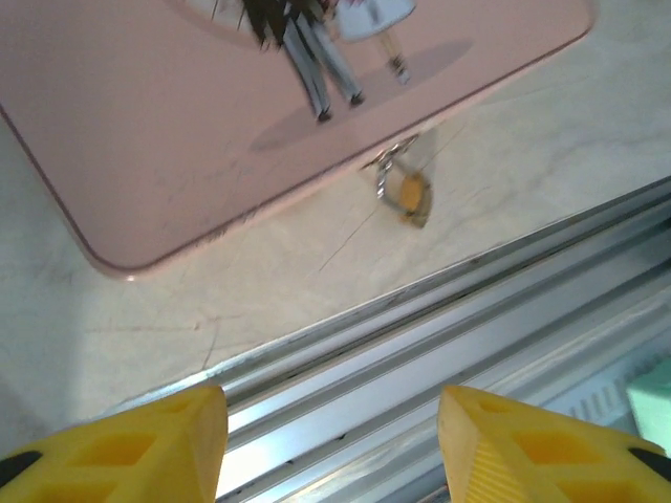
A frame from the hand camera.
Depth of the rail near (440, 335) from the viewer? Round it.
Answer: 27 centimetres
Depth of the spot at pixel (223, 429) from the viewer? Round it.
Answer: 9 centimetres
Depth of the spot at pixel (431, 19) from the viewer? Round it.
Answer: 17 centimetres
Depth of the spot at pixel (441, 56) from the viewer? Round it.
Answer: 17 centimetres
